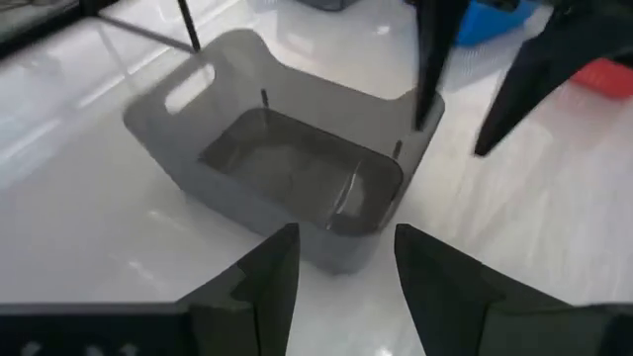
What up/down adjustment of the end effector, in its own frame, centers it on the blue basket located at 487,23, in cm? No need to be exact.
Up: 11cm.

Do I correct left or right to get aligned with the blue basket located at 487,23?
Right.

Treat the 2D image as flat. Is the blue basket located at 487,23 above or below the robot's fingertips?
Above.

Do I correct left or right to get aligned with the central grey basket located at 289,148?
Left.

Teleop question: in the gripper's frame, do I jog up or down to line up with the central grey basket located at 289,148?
Down.

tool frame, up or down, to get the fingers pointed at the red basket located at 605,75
Up.

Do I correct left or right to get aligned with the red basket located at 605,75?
Right.

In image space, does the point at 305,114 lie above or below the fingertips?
Above.

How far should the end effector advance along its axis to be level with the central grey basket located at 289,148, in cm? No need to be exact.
20cm.

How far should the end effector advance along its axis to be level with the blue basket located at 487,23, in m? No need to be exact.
0.34m.

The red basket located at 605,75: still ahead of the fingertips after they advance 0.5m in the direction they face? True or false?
False.

